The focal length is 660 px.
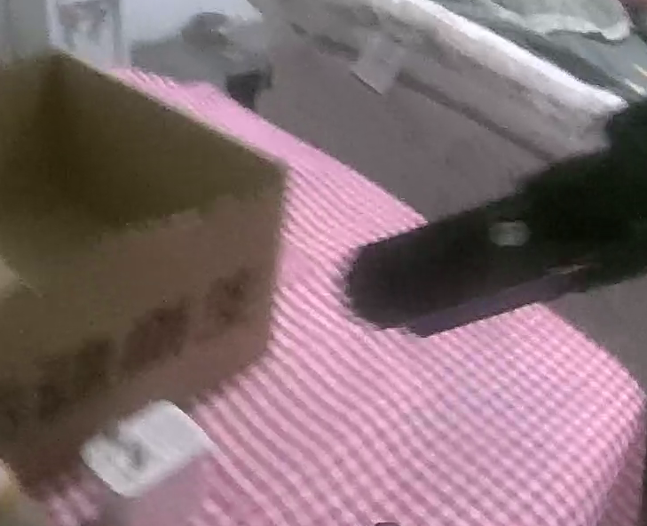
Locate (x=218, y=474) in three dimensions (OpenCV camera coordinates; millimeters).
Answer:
(-44, 90, 273)

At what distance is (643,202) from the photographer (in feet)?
0.351

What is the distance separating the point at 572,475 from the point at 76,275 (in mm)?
242

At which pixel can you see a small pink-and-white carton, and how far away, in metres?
(157,473), 0.218 metres

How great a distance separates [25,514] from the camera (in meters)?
0.182

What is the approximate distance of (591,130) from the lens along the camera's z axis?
604 millimetres

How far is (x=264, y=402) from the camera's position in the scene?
309mm

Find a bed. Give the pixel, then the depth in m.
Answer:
(485, 28), 0.720 m

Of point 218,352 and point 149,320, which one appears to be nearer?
point 149,320

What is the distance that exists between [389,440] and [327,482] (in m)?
0.039

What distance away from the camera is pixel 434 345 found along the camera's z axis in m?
0.359

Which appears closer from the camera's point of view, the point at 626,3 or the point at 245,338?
the point at 245,338

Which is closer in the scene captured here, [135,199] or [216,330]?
[216,330]

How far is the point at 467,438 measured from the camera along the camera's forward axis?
0.309m

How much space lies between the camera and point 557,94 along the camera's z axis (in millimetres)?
616

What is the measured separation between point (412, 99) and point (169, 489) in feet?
1.941

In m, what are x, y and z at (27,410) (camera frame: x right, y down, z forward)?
(-0.109, 0.053, 0.227)

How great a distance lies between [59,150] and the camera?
1.339 feet

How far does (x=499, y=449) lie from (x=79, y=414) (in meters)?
0.194

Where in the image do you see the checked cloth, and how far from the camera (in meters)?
(397, 428), 0.307 meters
